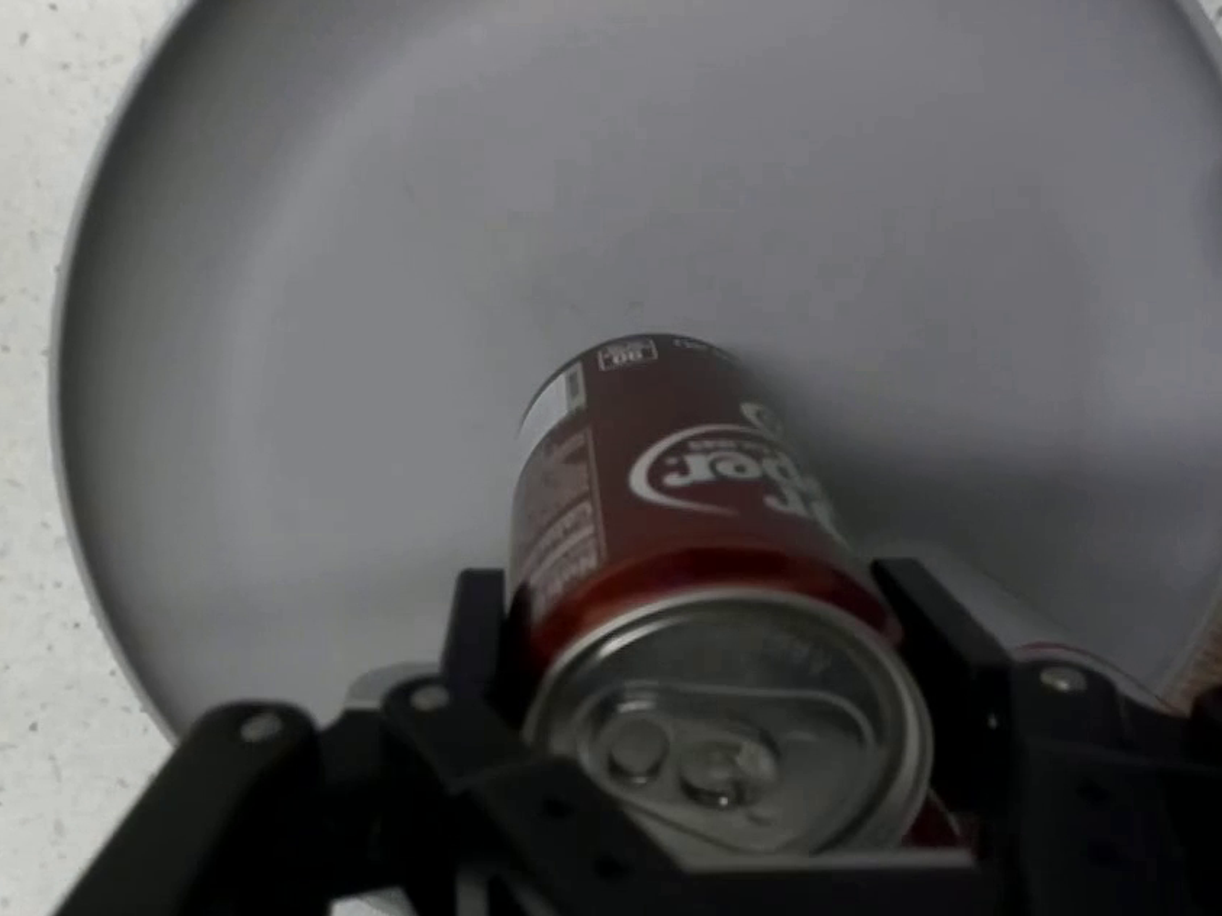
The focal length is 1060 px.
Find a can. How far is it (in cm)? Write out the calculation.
Position in the image: (725, 700)
Opposite edges: (519, 615), (873, 584)
Apparent size = √((873 - 519)² + (615 - 584)²) = 355 px
Physical size ≈ 4.7 cm
Distance = focal length × physical size / apparent size = 1060 × 4.7 / 355 = 14.0 cm
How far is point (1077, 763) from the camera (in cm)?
9.8
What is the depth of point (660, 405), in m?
0.178
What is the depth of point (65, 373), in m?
0.220
